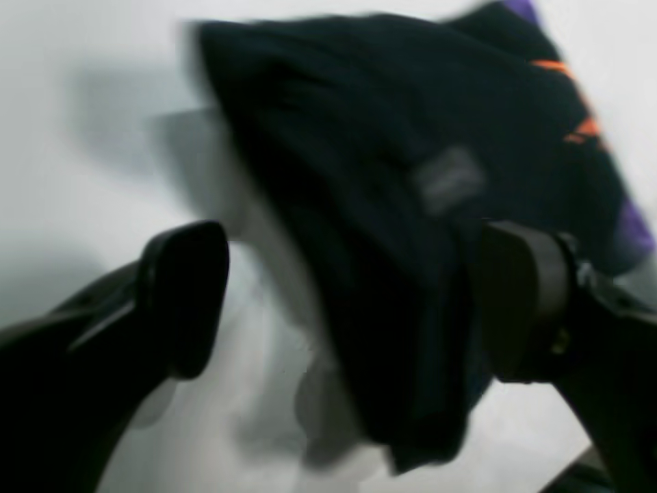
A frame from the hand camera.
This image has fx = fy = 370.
<question>Which one is more in the foreground, point (152, 101) or point (14, 192)?</question>
<answer>point (14, 192)</answer>
<question>Estimate how far from the lens point (88, 148) is. I need it in centimeters.</question>
<answer>16.2</answer>
<question>Is point (219, 69) nearer the camera than point (20, 256), or is it the reverse?</question>
<answer>point (20, 256)</answer>
<question>Is it more than 10 cm from the camera to point (246, 402)?</question>
<answer>yes</answer>
<question>How far is point (294, 463) from where the picture was taken, in centimeters?</question>
<answer>16.5</answer>
<question>how far is it point (20, 256) to point (219, 69)
I need it in centimeters.</question>
<answer>10.8</answer>
<question>Let me check the distance from point (14, 192) to point (246, 402). I need it in centimeters.</question>
<answer>12.3</answer>
